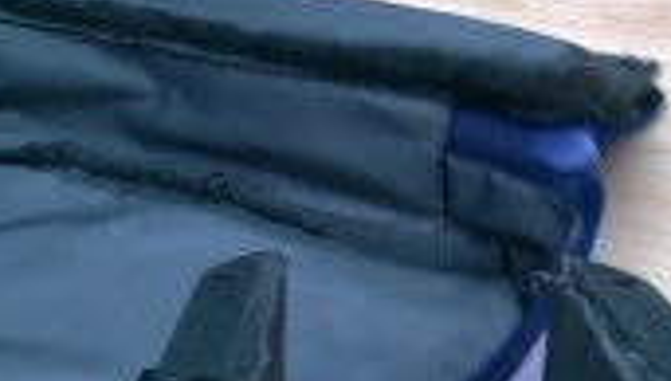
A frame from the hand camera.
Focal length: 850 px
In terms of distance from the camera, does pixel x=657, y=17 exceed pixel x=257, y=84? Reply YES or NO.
YES.
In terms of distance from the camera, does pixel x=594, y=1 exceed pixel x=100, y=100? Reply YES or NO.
YES.
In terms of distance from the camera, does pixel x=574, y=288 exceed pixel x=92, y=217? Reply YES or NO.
NO.
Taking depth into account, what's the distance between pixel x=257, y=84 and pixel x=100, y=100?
47 mm.
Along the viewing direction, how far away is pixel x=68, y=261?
207 mm.
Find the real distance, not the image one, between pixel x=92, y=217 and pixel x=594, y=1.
190 mm.
